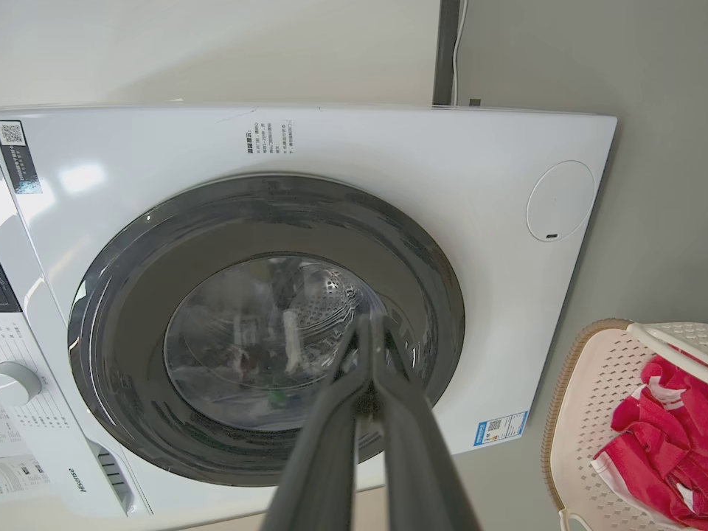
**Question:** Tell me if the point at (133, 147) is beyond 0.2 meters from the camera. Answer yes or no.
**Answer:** Yes

